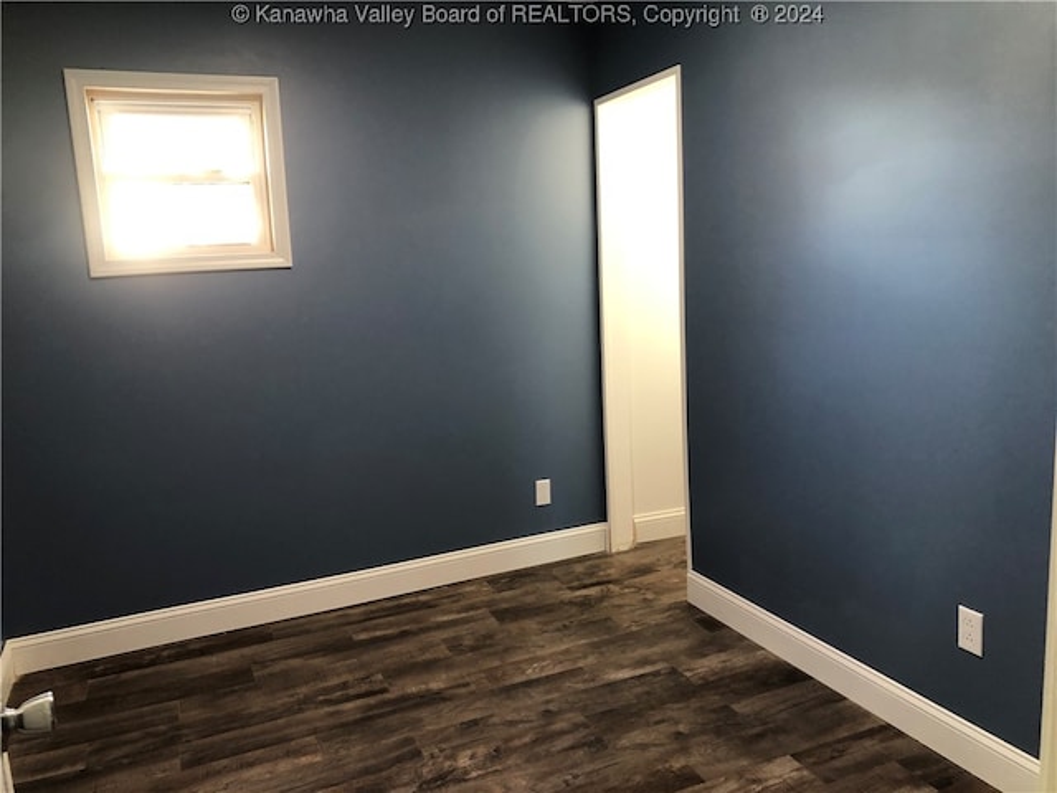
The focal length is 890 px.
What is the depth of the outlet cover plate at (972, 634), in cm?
235.7
